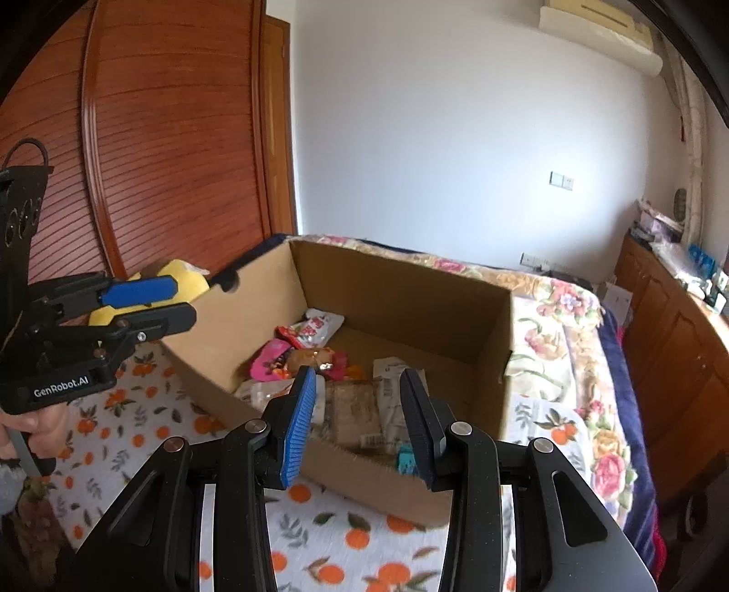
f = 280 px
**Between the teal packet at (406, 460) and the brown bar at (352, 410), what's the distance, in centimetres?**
It comes to 7.1 centimetres.

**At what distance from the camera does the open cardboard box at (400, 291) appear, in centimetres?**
I'd say 34.7 centimetres.

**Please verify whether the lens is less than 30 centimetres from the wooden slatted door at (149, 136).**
nope

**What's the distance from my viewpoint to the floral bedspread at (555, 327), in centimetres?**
The camera is 80.2 centimetres from the floral bedspread at (555, 327).

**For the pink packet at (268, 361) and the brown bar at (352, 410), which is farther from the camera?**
Probably the pink packet.

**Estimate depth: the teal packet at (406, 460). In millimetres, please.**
About 225 millimetres.

